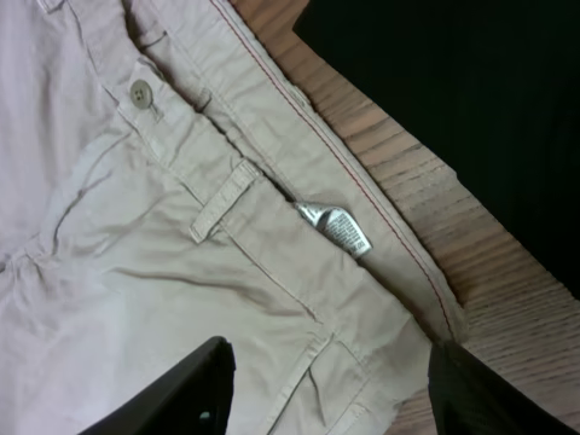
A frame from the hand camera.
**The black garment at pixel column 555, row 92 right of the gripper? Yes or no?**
yes

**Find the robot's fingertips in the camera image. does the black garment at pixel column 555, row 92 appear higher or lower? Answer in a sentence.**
The black garment at pixel column 555, row 92 is higher in the camera image.

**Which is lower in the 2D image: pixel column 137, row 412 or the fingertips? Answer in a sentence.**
In the 2D image, pixel column 137, row 412 appears lower than the fingertips.

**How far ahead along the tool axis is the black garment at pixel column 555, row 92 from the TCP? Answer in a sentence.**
Along where the gripper points, the separation between its tips and the black garment at pixel column 555, row 92 is 0.086 metres.

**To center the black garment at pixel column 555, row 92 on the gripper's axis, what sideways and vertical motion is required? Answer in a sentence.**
It's 0.087 metres right and 0.052 metres up in the gripper's frame.

